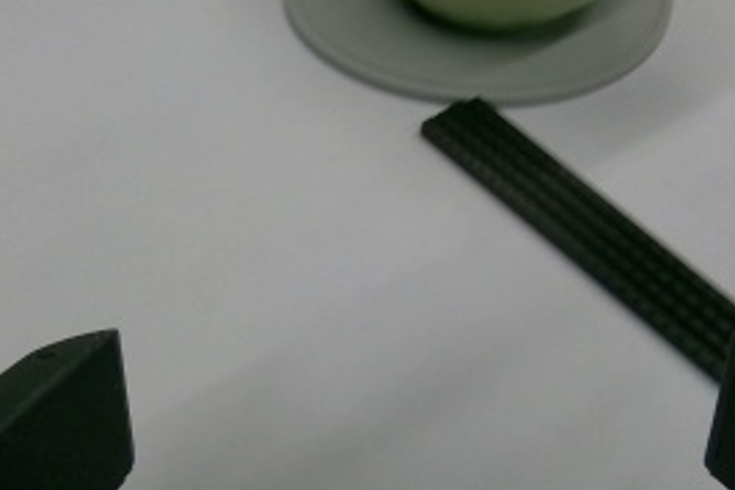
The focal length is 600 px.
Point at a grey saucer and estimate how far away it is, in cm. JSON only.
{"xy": [436, 61], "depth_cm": 21.8}
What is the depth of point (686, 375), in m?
0.155
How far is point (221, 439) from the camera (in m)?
0.150
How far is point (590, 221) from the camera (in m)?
0.177
